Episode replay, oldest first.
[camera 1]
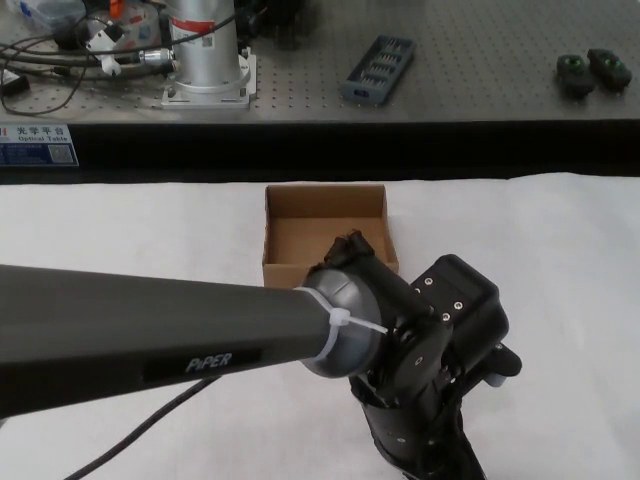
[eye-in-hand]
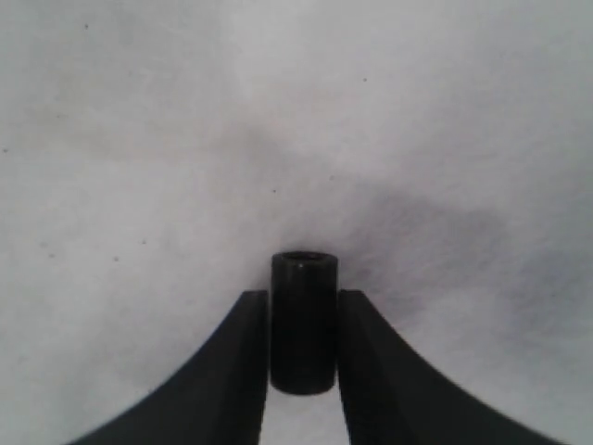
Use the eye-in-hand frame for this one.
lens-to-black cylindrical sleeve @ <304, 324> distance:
4.3 inches
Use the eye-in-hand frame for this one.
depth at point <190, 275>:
4.9 inches
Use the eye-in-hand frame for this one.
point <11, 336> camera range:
4.7 inches
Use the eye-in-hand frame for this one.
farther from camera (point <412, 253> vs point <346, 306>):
Point <412, 253>
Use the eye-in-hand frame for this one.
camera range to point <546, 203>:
5.2 inches
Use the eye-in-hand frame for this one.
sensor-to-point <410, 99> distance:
4.9 inches
